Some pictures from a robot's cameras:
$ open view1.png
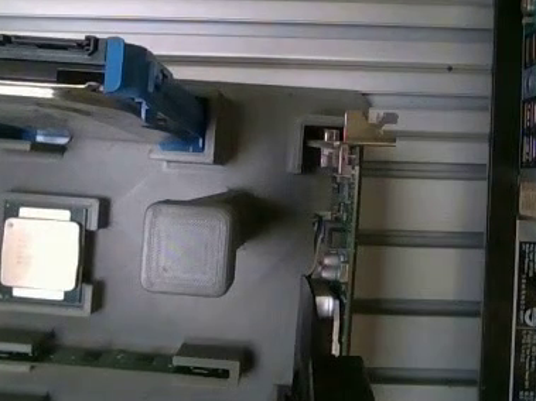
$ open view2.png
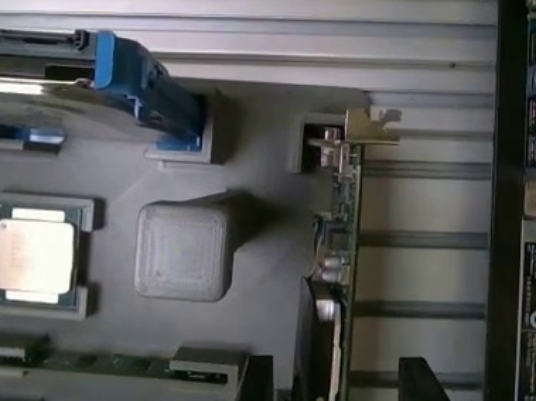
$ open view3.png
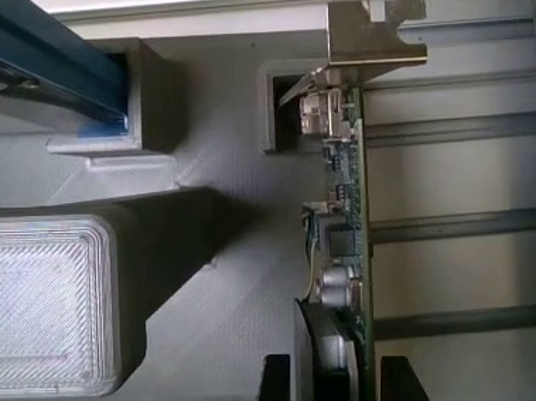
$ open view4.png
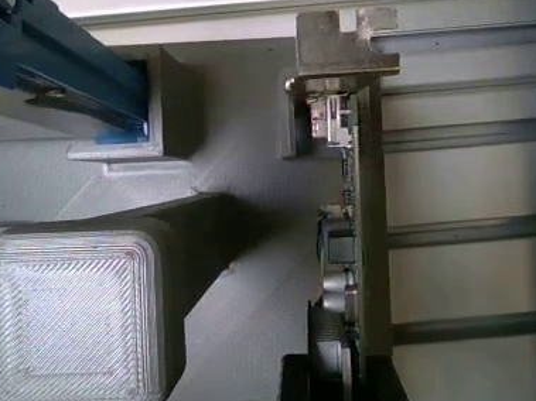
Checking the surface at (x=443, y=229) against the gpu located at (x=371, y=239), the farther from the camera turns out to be the surface at (x=443, y=229).
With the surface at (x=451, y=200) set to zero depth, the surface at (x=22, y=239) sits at -138 mm.
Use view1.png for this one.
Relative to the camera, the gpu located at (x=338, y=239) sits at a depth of 240 mm.
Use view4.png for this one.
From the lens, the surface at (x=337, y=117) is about 141 mm away.
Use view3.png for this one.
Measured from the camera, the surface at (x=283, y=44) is 222 mm away.
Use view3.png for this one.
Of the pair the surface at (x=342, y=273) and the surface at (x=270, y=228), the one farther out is the surface at (x=270, y=228).
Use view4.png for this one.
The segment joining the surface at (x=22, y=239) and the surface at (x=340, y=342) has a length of 79 mm.
